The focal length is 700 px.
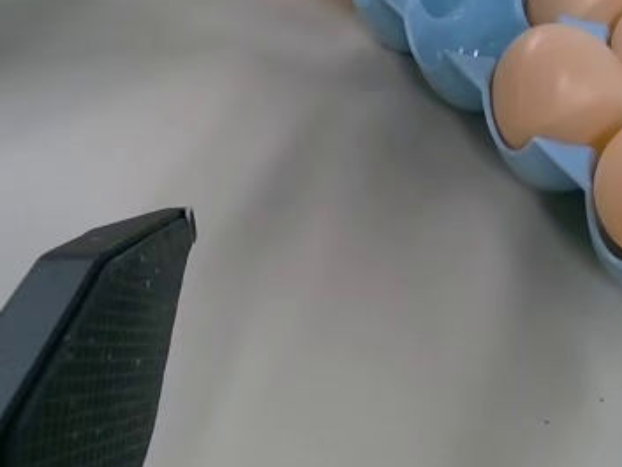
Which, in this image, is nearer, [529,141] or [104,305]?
[104,305]

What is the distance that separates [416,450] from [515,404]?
0.091 ft

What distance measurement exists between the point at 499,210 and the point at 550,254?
22 millimetres

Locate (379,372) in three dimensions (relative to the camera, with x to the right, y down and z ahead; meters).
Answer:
(0.017, 0.034, 0.175)

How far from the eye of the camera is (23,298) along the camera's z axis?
2.96 inches

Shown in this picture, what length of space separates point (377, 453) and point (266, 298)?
0.169 feet

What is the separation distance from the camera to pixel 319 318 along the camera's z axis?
0.186m

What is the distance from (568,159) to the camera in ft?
0.609

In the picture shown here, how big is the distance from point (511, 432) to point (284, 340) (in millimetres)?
60

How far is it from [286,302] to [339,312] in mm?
14

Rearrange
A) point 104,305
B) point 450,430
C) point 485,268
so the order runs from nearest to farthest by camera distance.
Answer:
point 104,305
point 450,430
point 485,268

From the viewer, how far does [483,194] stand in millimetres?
221

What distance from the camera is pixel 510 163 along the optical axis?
0.687 ft

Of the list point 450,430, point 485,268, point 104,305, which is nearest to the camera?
point 104,305

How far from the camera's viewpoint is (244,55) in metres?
0.271

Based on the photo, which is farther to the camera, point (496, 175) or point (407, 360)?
point (496, 175)

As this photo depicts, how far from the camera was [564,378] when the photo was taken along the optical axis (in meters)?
0.174

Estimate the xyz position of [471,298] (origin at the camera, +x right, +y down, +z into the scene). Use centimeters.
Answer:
(4.4, 1.8, 19.1)

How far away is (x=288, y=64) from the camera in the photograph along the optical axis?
26.8 centimetres

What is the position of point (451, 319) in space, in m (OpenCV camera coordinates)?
(0.038, 0.023, 0.186)

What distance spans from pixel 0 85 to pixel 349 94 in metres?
0.122

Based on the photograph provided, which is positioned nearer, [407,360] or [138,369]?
[138,369]

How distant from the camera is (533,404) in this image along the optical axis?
16.8 centimetres
